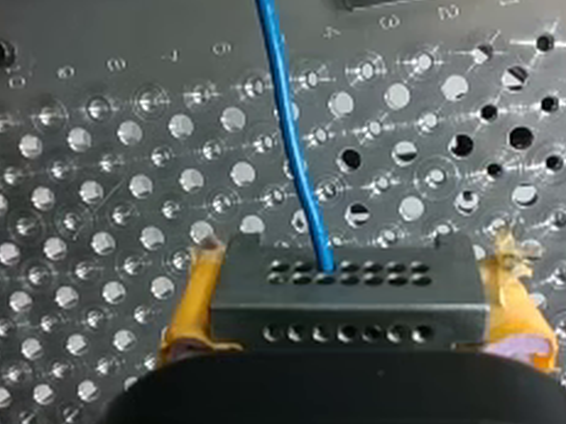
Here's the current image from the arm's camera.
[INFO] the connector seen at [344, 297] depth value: 109 millimetres
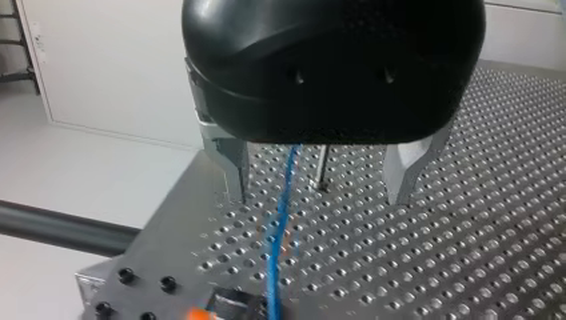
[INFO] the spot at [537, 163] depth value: 486 millimetres
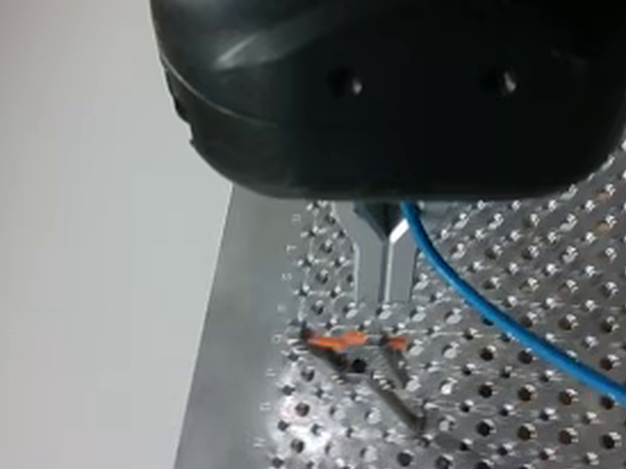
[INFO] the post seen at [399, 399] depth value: 368 millimetres
